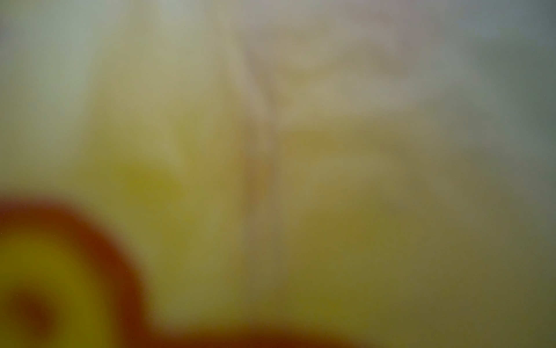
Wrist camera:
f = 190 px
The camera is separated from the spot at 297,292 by 0.079 m.
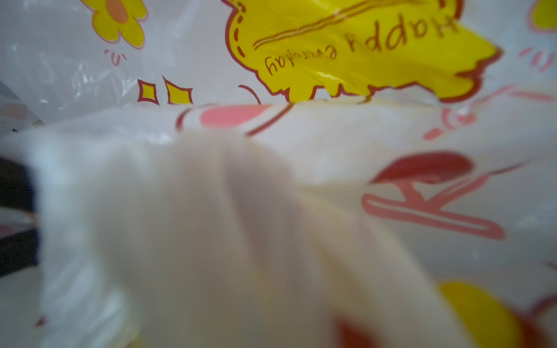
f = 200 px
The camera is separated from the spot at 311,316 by 0.068 m.
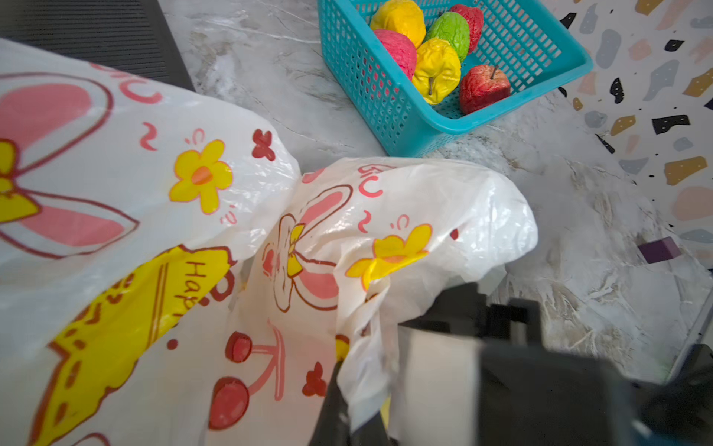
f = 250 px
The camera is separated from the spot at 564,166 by 0.431 m.
